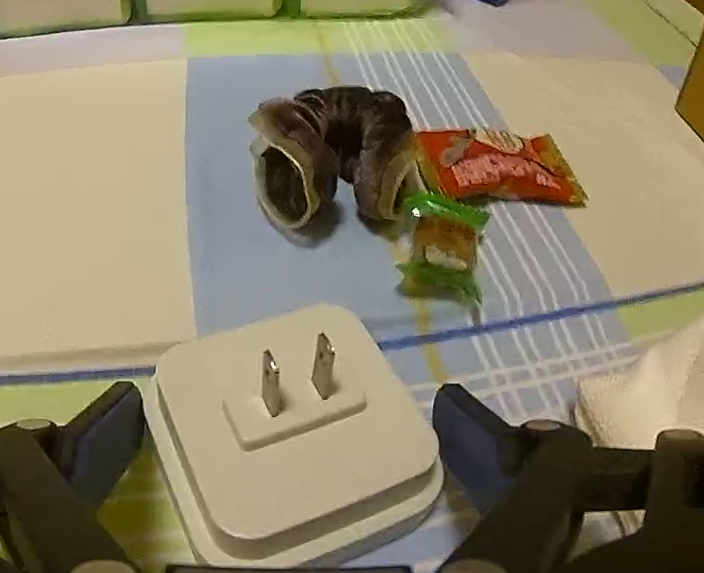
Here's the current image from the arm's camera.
What is the Euclidean distance between pixel <56, 283> and pixel <684, 203> in meters? Reply in plain English.

The distance from pixel <56, 283> to pixel <684, 203> is 0.265 m.

Is pixel <684, 203> more distant from the camera than 0.11 m?

yes

Estimate the camera's range to pixel <56, 283>. [meters] Reply in plain English.

Pixel <56, 283> sits 0.189 m from the camera.

Is pixel <120, 123> farther from the camera than pixel <574, 352>, or is it the other way around? Reply in plain English.

Comparing pixel <120, 123> with pixel <574, 352>, the object at greater depth is pixel <120, 123>.

how far is pixel <120, 123> from pixel <338, 533> in real life
[meters] Reply in plain English.

Measured point to point, pixel <338, 533> and pixel <120, 123> are 0.193 m apart.

Which sits closer to the camera, pixel <338, 533> or pixel <36, 210>, in this frame? Reply in plain English.

Looking at pixel <338, 533> and pixel <36, 210>, the camera sits closer to pixel <338, 533>.

